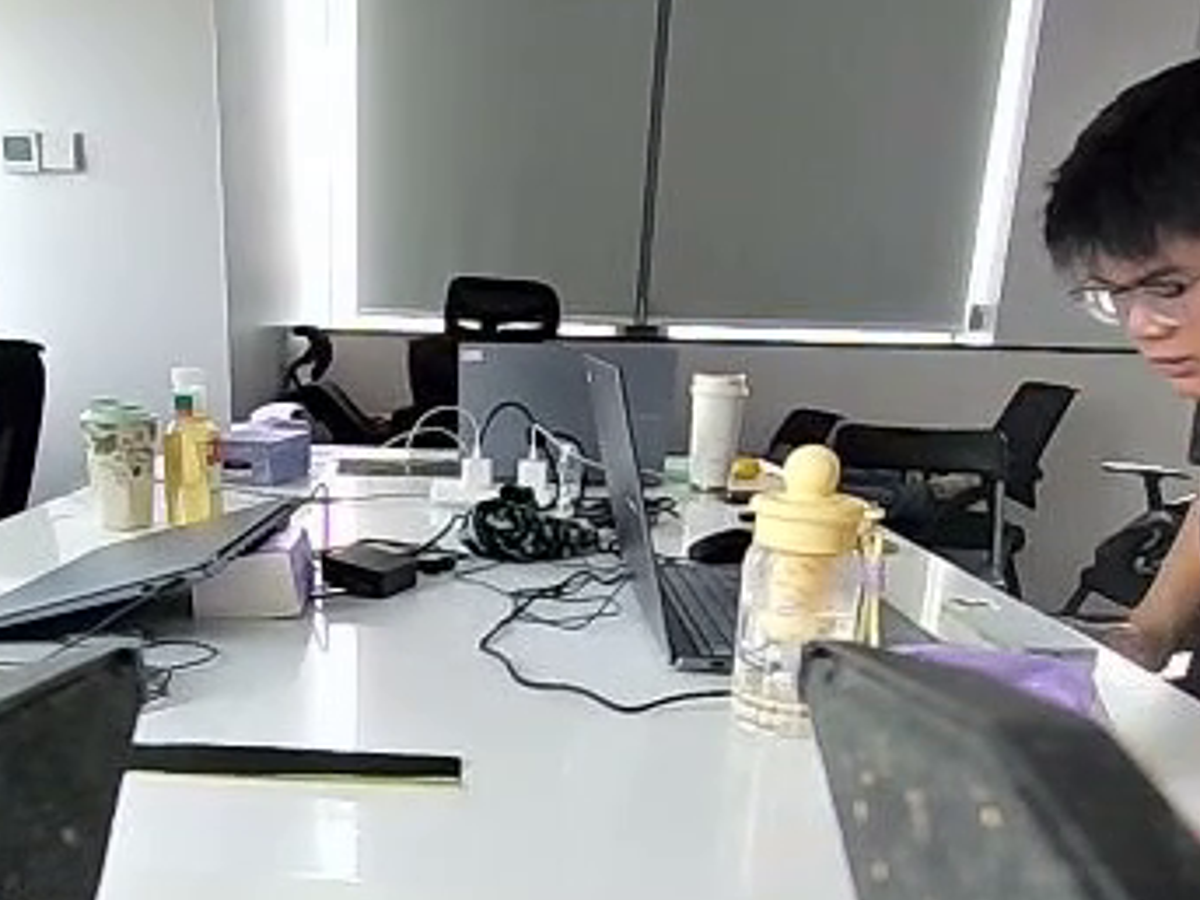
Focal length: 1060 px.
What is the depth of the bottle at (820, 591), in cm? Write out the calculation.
True size ≈ 8.7 cm
Opposite edges: (742, 584), (877, 596)
Size in pixels = √((877 − 742)² + (596 − 584)²) = 136 px
Depth = focal length × true size ÷ size in pixels = 1060 × 8.7 ÷ 136 = 67.8 cm
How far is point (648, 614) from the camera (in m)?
0.912
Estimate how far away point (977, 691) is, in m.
0.078
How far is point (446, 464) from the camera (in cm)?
173.6
